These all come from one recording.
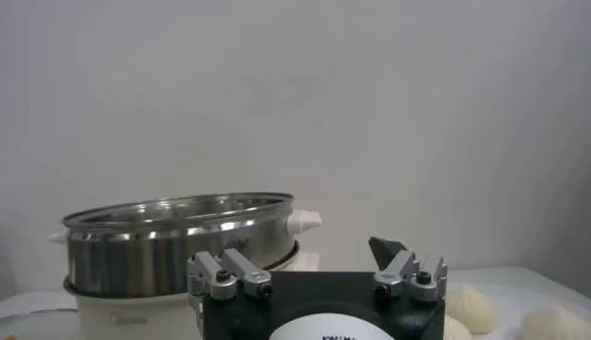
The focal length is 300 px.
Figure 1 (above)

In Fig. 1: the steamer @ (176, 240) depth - 28.1 cm
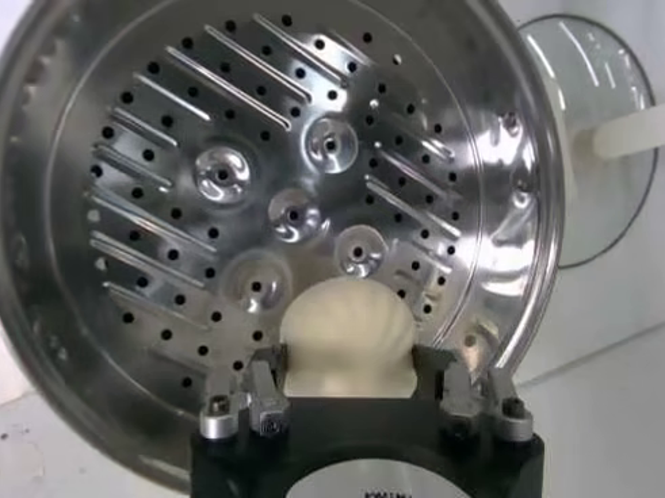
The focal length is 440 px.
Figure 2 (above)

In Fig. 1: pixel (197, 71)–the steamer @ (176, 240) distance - 52.1 cm
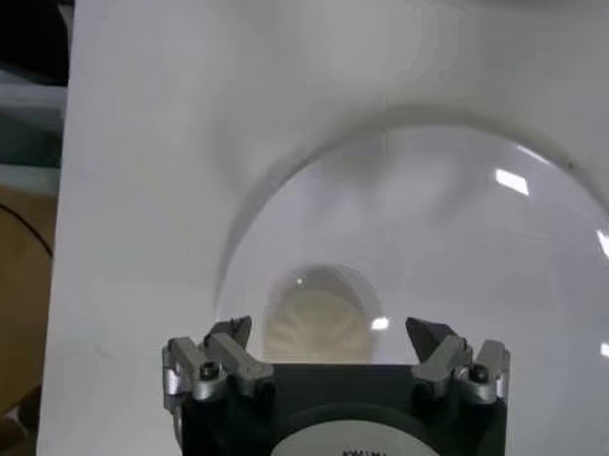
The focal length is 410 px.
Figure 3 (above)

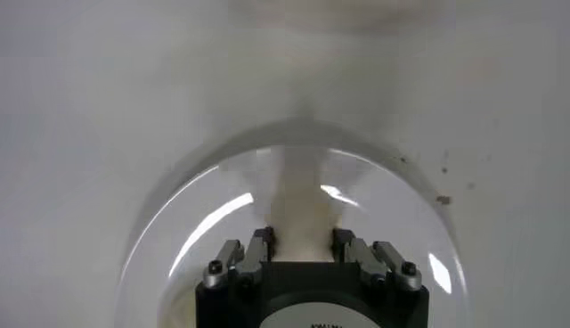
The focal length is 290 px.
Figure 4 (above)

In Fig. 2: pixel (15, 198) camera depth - 20.4 cm
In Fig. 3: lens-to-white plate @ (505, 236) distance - 31.1 cm
